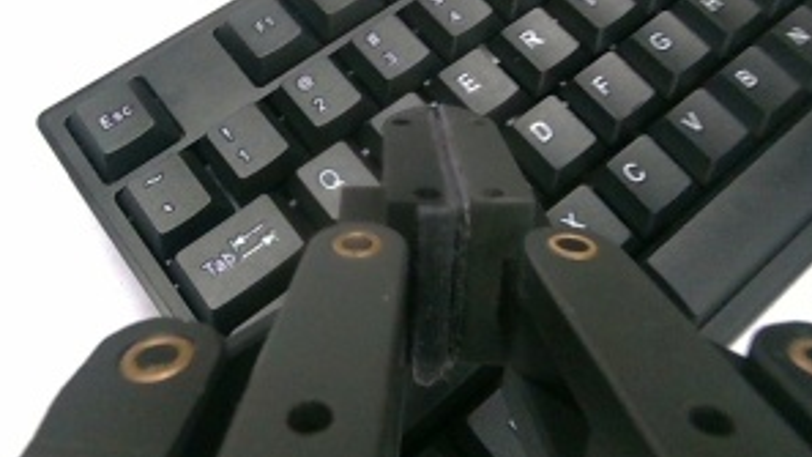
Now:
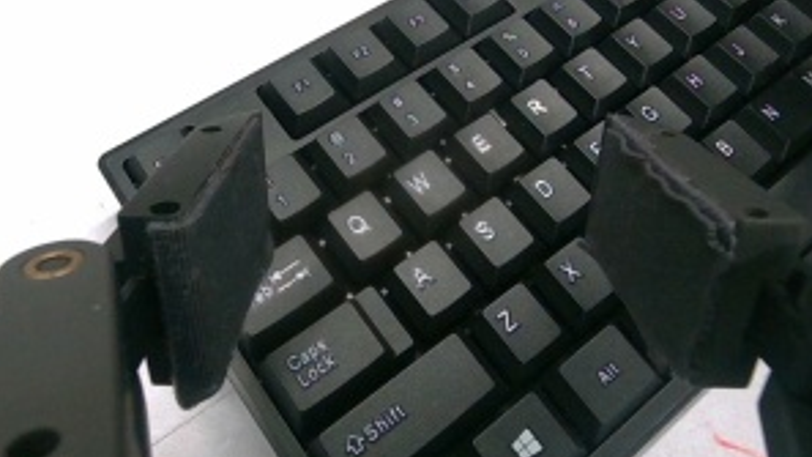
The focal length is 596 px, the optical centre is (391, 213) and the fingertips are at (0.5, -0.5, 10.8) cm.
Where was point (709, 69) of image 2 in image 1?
out of view
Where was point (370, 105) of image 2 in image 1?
[342, 44]
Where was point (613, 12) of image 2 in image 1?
out of view
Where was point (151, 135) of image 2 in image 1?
[95, 88]
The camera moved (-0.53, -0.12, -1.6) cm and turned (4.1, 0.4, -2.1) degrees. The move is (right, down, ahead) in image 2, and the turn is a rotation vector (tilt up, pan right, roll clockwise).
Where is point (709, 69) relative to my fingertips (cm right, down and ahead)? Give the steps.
Same point in image 1: out of view, so can't triangulate
Depth ≈ 16.0 cm
Right of the camera = (x - centre x) × depth / focal length = (709 - 391) × 16.0 / 596 = 8.5 cm
Down from the camera = (y - centre y) × depth / focal length = (69 - 213) × 16.0 / 596 = -3.9 cm
From the fingertips = (right, down, depth) - fingertips = (8.5, -3.9, 16.0) - (0.5, -0.5, 10.8) = (8.0, -3.4, 5.2) cm
Is that point where the fingertips would close? no
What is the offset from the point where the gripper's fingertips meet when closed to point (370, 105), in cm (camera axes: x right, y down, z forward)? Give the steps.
Same point in image 1: (342, 44)
Lens distortion: small
Corrected for the turn = (342, 44) rotated by (-4.1, -0.4, 2.1) degrees = (344, 87)
Parallax in x = 344 - 370 = -26 px
Pixels from centre = 344 - 391 = -47 px
Depth = (focal length × move right - pixels from centre × move ahead) / parallax = (596 × (-0.53) - (-47) × (-1.6)) / (-26) = (-315.88 - 75.2) / (-26) = -391.08 / (-26) = 15.0 cm
Right of the camera = (x - centre x) × depth / focal length = (370 - 391) × 15.0 / 596 = -0.5 cm
Down from the camera = (y - centre y) × depth / focal length = (105 - 213) × 15.0 / 596 = -2.7 cm
From the fingertips = (right, down, depth) - fingertips = (-0.5, -2.7, 15.0) - (0.5, -0.5, 10.8) = (-1.0, -2.2, 4.2) cm
Is that point where the fingertips would close? no
